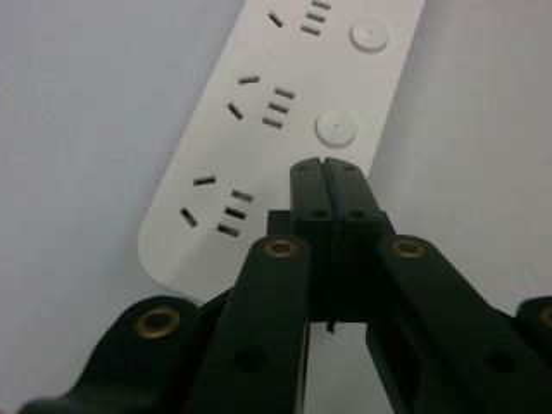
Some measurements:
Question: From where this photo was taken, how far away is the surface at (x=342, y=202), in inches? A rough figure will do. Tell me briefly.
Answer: Estimated at 3 in.

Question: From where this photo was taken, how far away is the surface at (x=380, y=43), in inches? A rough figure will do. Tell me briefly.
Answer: Estimated at 6 in.

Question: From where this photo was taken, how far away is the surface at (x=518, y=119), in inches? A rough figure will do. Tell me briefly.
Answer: Estimated at 7 in.

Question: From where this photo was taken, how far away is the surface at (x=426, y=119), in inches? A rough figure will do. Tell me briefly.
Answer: Estimated at 7 in.

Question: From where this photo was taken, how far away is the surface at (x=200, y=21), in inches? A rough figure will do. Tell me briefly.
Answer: Estimated at 7 in.

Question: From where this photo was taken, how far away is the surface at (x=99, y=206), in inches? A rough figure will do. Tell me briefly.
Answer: Estimated at 6 in.

